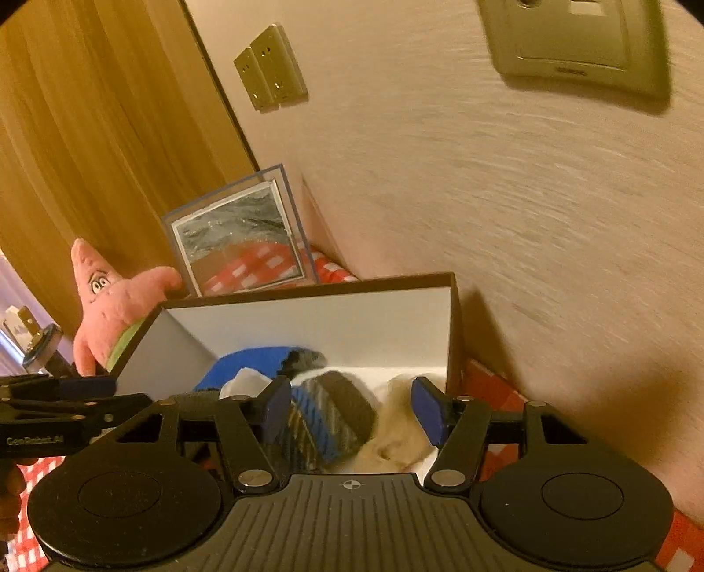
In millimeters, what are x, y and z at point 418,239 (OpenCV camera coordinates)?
(57, -55, 277)

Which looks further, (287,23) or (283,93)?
(283,93)

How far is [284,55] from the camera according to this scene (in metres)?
0.245

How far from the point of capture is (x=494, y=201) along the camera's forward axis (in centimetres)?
17.7

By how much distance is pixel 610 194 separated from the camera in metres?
0.107

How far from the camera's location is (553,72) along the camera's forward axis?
9.3 centimetres

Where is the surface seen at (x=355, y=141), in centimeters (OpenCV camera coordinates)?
(0.4, -14.0, 26.1)

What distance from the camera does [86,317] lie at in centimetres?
39.9

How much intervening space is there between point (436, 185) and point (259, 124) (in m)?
0.340

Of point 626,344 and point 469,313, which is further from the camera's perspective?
point 469,313

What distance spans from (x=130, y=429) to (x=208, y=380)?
304 millimetres

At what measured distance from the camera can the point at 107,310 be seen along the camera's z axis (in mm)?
394

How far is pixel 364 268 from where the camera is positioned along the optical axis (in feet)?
1.399

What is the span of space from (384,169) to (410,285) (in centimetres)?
9.8

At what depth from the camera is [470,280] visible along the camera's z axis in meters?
0.245

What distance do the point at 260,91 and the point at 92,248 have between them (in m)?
0.381

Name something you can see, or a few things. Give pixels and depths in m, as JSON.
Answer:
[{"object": "beige sock", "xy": [395, 439], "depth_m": 0.249}, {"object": "pink starfish plush", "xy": [110, 303], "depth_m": 0.399}, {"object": "blue cloth", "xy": [251, 364], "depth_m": 0.345}]
